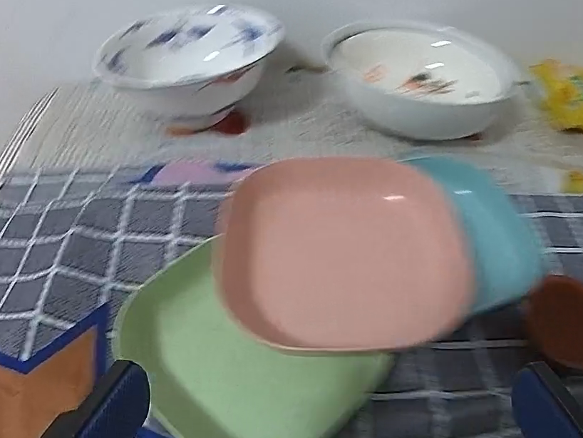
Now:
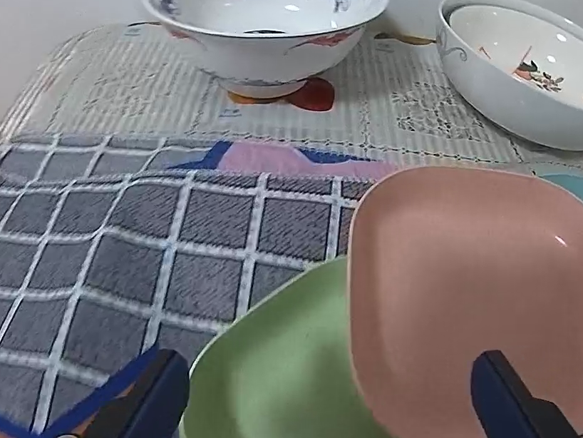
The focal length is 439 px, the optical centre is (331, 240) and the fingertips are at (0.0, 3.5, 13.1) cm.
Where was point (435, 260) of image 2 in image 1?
[295, 225]
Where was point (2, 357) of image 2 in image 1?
[0, 317]
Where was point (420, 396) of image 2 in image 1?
[278, 311]
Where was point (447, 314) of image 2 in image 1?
[302, 260]
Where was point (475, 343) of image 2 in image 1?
[326, 278]
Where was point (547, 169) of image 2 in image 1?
[417, 156]
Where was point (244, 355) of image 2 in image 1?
[164, 302]
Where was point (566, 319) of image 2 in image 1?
[402, 260]
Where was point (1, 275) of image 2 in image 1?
[0, 269]
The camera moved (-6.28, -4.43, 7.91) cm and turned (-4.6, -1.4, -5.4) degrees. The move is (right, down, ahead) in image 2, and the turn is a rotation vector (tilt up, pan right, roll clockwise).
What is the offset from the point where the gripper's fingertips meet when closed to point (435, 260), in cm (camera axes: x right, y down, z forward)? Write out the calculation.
Same point in image 1: (295, 225)
Lens distortion: small
With the camera's turn undone = (295, 225) rotated by (4.6, 1.4, 5.4) degrees = (309, 187)
Disparity in x = 309 - 435 = -126 px
Pixels from centre = 309 - 331 = -22 px
Depth = (focal length × move right - pixels from centre × move ahead) / disparity = (439 × (-6.28) - (-22) × 7.91) / (-126) = (-2756.92 - (-174.02)) / (-126) = -2582.9 / (-126) = 20.5 cm
Right of the camera = (x - centre x) × depth / focal length = (435 - 331) × 20.5 / 439 = 4.9 cm
Down from the camera = (y - centre y) × depth / focal length = (260 - 240) × 20.5 / 439 = 0.9 cm
From the fingertips = (right, down, depth) - fingertips = (4.9, 0.9, 20.5) - (0.0, 3.5, 13.1) = (4.9, -2.6, 7.4) cm
Between the fingers? no
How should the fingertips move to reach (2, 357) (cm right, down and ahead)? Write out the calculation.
Same point in image 1: (0, 317)
Lens distortion: too large to triangulate
Estimated depth ≈ 16.4 cm
Right of the camera ≈ -16.0 cm
Down from the camera ≈ 5.7 cm
From the fingertips = (right, down, depth) - fingertips = (-16.0, 5.7, 16.4) - (0.0, 3.5, 13.1) = (-16.0, 2.2, 3.3) cm
Between the fingers? no
